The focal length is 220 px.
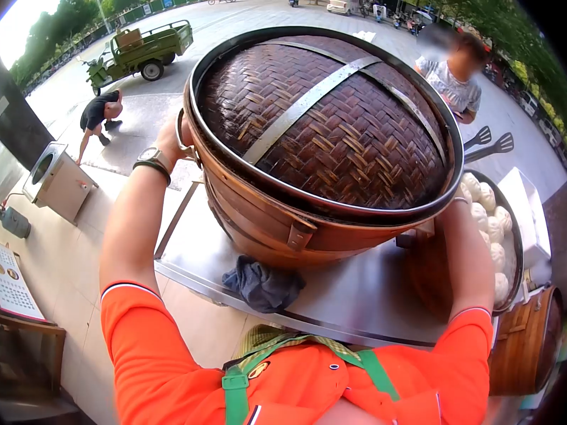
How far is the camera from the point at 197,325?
3.807ft

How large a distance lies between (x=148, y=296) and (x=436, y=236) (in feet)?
1.814

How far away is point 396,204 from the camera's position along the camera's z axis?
0.704 feet

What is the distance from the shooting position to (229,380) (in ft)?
0.547

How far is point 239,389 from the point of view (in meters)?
0.155

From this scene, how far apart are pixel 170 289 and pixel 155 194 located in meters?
1.217

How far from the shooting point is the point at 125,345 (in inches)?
5.02

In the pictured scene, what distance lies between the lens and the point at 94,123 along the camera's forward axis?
1707 millimetres

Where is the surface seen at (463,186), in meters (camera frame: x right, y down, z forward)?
(0.491, -0.076, 0.436)

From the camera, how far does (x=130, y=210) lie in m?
0.210

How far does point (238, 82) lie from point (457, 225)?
15.56 inches

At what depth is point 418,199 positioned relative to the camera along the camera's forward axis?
0.733 ft

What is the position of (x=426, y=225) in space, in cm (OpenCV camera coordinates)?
(34.9, 2.9, 44.6)

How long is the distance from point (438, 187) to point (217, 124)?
294 millimetres

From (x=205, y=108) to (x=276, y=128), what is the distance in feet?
0.369

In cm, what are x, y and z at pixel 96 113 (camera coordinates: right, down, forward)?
(-215.7, -120.1, 162.8)

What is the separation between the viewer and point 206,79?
27.4cm
